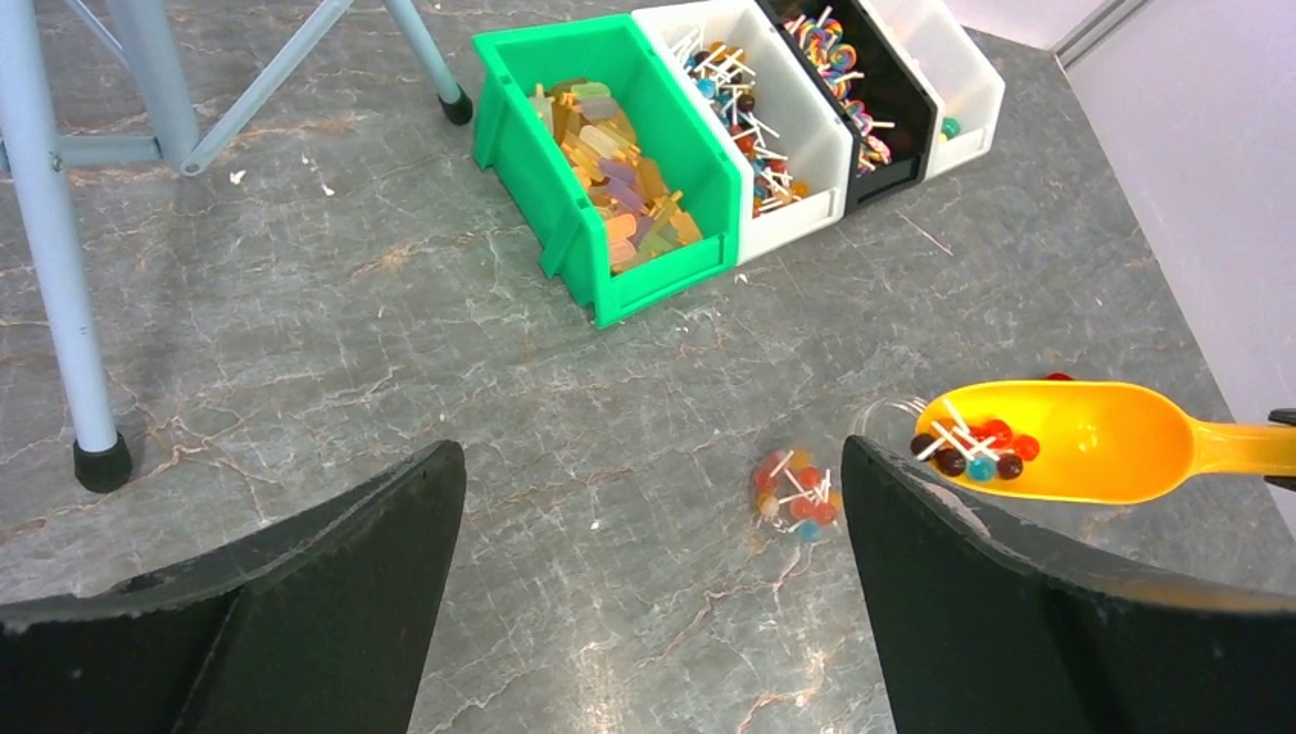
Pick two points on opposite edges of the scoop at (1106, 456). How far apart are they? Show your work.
Real span ~ 6.0 cm
Edges: (1106, 383), (1106, 503)
Span in pixels = 503 - 383 = 120 px
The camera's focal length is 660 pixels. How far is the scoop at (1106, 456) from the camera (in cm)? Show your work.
Depth = focal length * real span / span in pixels = 660 * 6.0 / 120 = 33.0 cm
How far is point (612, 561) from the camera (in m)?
0.379
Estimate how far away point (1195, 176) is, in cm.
76.1
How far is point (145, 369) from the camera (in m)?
0.324
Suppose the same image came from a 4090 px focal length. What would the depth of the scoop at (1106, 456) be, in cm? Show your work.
Depth = focal length * real span / span in pixels = 4090 * 6.0 / 120 = 204.5 cm
